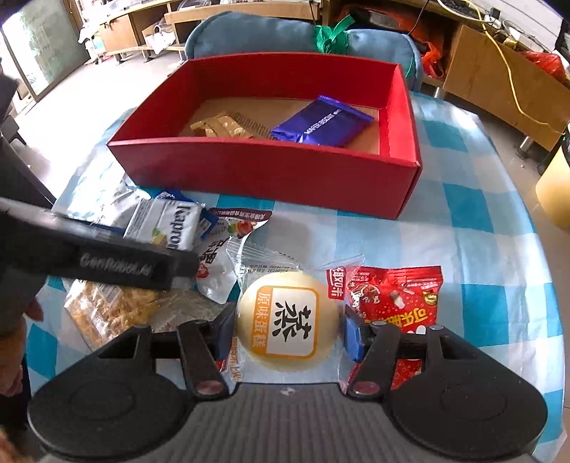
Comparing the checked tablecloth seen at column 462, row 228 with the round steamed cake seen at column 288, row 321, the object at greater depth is the checked tablecloth.
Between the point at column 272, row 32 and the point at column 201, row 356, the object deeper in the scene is the point at column 272, row 32.
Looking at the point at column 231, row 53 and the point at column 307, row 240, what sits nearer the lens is the point at column 307, row 240.
